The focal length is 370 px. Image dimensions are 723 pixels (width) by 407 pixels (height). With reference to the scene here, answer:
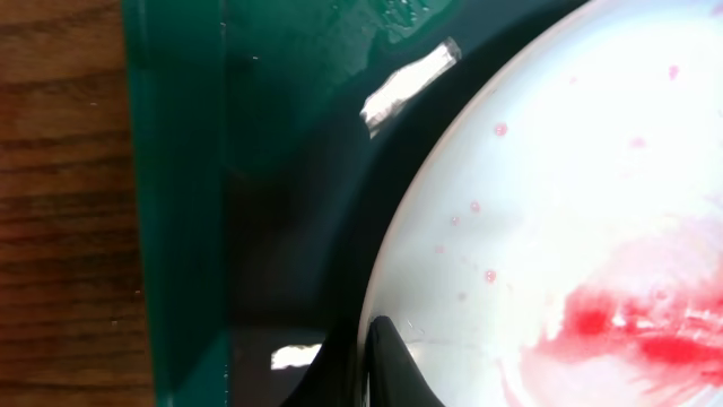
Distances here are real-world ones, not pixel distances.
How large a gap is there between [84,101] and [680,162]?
0.15m

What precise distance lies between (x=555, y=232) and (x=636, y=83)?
0.04 metres

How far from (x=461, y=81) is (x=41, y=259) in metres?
0.12

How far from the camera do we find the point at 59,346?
97 millimetres

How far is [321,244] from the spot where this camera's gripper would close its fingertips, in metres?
0.03

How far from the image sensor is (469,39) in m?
0.09

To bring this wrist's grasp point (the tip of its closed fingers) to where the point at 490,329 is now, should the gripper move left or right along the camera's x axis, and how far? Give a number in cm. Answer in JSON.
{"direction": "right", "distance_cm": 3.8}

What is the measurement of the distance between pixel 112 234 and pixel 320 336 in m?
0.06

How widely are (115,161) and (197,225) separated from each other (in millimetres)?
24

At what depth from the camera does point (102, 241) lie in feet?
0.30

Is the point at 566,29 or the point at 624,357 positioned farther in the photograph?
the point at 624,357

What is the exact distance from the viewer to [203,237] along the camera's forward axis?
0.10 m

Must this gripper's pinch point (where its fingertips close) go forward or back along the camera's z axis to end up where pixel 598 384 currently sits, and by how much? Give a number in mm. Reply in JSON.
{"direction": "forward", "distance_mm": 20}

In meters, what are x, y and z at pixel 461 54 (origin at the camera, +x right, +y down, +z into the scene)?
(0.025, -0.038, 0.092)

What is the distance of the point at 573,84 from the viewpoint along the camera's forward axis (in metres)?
0.09

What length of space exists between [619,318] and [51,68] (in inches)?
6.39

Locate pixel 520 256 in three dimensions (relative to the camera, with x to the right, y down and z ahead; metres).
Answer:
(0.043, 0.014, 0.102)

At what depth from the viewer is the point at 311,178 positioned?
0.311 feet

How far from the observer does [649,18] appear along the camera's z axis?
0.09 m

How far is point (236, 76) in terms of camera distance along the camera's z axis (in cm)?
8.6

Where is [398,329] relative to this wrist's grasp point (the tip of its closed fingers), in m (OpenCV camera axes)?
(0.011, 0.002, 0.010)

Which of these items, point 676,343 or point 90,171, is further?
point 676,343

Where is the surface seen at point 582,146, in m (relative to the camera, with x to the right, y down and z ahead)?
(0.057, -0.015, 0.095)

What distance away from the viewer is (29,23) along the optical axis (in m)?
0.08
